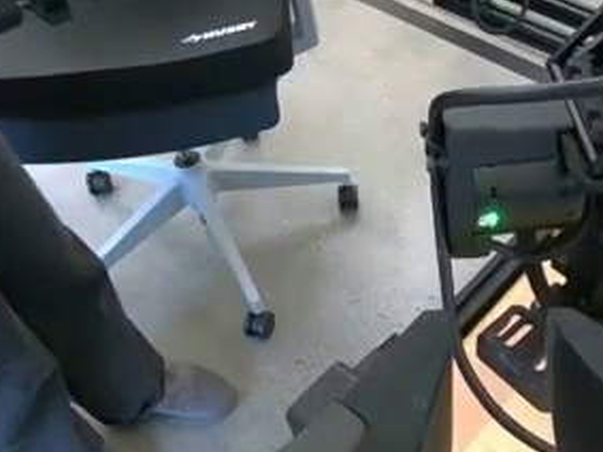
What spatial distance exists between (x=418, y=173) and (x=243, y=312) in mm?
553

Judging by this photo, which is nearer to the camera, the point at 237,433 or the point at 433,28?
the point at 237,433

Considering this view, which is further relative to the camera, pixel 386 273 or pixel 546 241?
pixel 386 273

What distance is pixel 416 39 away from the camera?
211.1cm

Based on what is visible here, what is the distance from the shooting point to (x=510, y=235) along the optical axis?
33.2 centimetres

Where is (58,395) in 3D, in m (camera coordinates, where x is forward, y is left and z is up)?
(1.053, 0.330, -0.237)

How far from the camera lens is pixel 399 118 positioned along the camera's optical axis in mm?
1872

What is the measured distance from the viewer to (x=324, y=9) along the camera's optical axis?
7.534 ft

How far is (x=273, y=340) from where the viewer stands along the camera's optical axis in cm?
146.6

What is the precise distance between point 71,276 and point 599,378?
3.404ft

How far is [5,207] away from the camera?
0.933 metres

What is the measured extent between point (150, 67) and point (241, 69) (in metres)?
0.133

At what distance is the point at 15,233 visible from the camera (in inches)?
37.61

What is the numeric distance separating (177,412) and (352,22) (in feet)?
4.546

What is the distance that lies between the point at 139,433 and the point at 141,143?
0.549 meters

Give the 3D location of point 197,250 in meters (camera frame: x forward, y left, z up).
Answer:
(1.666, 0.227, -0.056)

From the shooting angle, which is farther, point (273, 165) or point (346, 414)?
point (273, 165)

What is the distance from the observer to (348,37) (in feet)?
7.122

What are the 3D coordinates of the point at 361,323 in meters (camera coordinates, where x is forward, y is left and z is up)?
(1.454, -0.129, -0.203)

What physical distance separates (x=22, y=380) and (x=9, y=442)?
0.104m

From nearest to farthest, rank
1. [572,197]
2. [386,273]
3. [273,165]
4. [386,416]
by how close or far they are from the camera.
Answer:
1. [386,416]
2. [572,197]
3. [386,273]
4. [273,165]

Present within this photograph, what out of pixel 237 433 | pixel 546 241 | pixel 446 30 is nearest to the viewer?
pixel 546 241

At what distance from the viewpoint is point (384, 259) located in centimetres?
155.6
